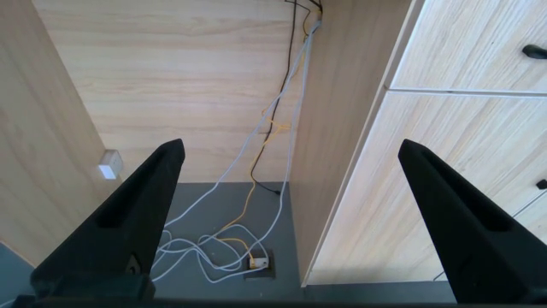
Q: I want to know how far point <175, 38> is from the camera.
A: Roughly 836mm.
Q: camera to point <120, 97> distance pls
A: Roughly 966mm.
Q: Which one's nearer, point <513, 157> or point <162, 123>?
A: Point <513, 157>.
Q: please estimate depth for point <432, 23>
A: Roughly 335mm.
